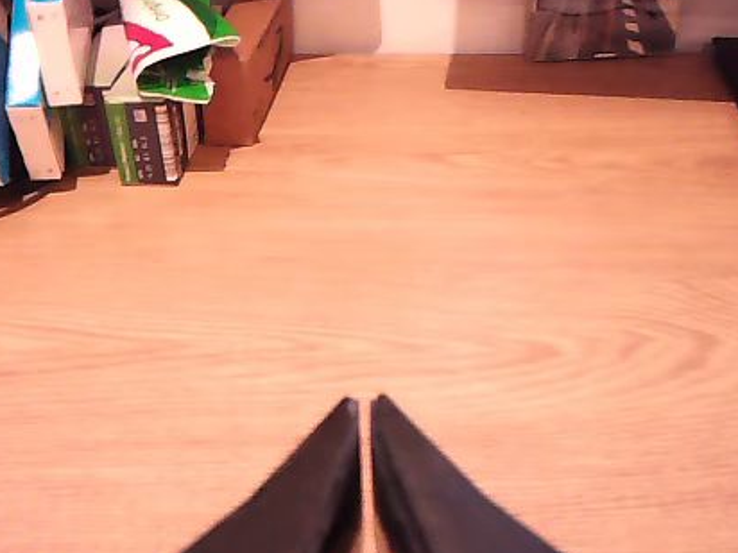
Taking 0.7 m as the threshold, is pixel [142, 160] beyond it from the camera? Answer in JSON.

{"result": false}

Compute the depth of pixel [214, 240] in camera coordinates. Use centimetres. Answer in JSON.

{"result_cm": 38.8}

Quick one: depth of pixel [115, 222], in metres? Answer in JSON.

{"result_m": 0.400}

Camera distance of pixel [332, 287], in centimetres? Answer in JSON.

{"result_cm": 35.7}

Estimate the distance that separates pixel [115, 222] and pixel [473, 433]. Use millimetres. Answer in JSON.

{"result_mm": 214}

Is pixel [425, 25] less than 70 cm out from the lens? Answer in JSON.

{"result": true}

